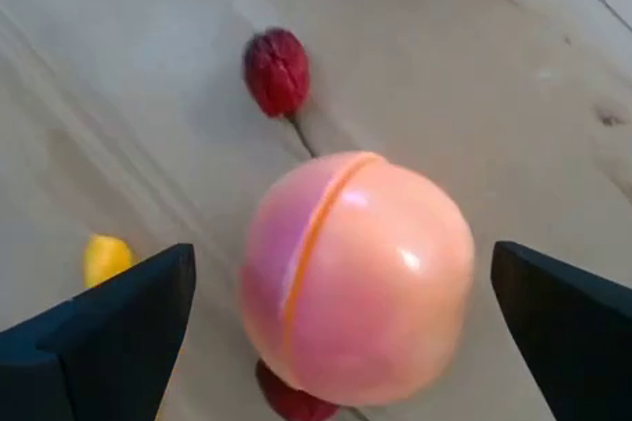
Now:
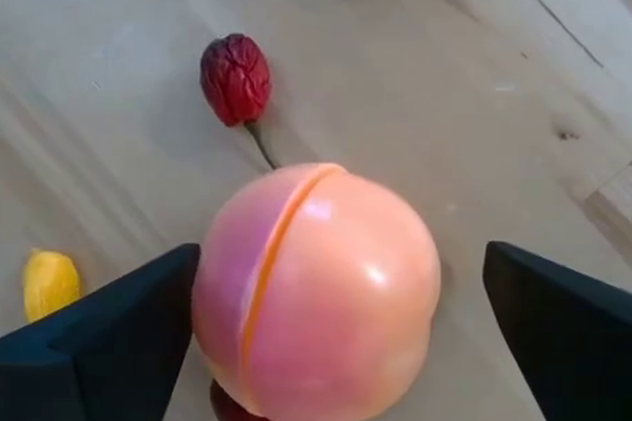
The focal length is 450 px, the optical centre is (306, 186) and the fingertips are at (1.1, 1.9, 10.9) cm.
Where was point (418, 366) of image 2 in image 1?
[452, 349]
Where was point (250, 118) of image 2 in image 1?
[291, 110]
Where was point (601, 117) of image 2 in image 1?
out of view
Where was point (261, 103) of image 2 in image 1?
[301, 94]
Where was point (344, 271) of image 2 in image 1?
[381, 257]
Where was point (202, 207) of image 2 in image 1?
[246, 194]
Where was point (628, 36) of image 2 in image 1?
out of view
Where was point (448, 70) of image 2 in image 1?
[488, 57]
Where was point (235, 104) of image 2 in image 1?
[276, 97]
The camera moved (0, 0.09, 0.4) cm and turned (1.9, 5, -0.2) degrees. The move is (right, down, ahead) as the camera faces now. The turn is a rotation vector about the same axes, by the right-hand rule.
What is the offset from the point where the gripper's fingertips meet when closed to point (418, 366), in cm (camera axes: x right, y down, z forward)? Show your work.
In image 1: (452, 349)
Lens distortion: small
Without the rotation = (452, 349) rotated by (-1.9, -5, 0.2) degrees = (411, 362)
Disparity in x = 411 - 418 = -7 px, too small to triangulate
Estimated depth ~ 8.9 cm
Right of the camera = (x - centre x) * depth / focal length = (418 - 306) * 8.9 / 450 = 2.2 cm
Down from the camera = (y - centre y) * depth / focal length = (366 - 186) * 8.9 / 450 = 3.6 cm
From the fingertips = (right, down, depth) - fingertips = (2.2, 3.6, 8.9) - (1.1, 1.9, 10.9) = (1.1, 1.7, -2.0) cm
Between the fingers? yes
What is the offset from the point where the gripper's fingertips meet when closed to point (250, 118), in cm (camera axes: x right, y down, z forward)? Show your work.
In image 1: (291, 110)
Lens distortion: small
Without the rotation = (291, 110) rotated by (-1.9, -5, 0.2) degrees = (252, 125)
Disparity in y = 125 - 118 = 7 px, too small to triangulate
Estimated depth ~ 11.1 cm
Right of the camera = (x - centre x) * depth / focal length = (250 - 306) * 11.1 / 450 = -1.4 cm
Down from the camera = (y - centre y) * depth / focal length = (118 - 186) * 11.1 / 450 = -1.7 cm
From the fingertips = (right, down, depth) - fingertips = (-1.4, -1.7, 11.1) - (1.1, 1.9, 10.9) = (-2.5, -3.6, 0.2) cm
Between the fingers? no
